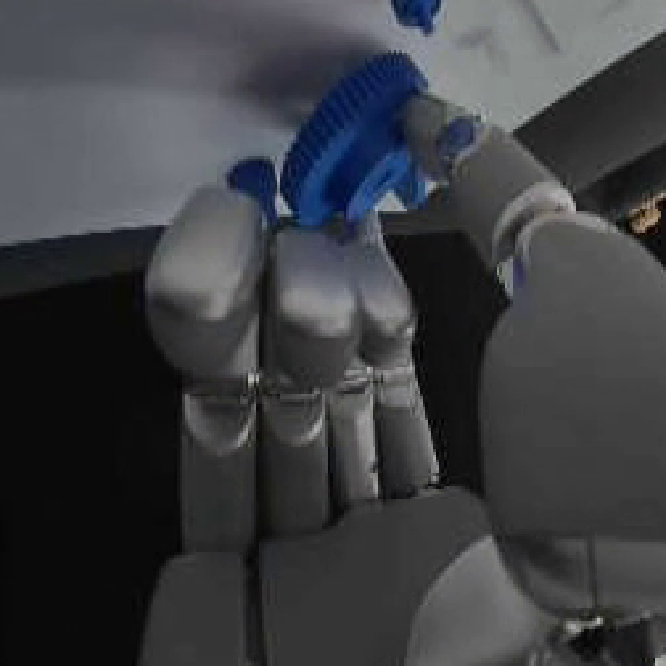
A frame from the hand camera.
The photo places the point at column 471, row 80 at a depth of 13.7 cm.
The photo places the point at column 273, row 1 at a depth of 8.0 cm.
The photo places the point at column 537, row 6 at a depth of 8.8 cm.
The photo places the point at column 257, row 75 at a depth of 10.4 cm.
The photo places the point at column 334, row 170 at a depth of 11.1 cm.
The photo places the point at column 281, row 62 at a depth of 10.1 cm.
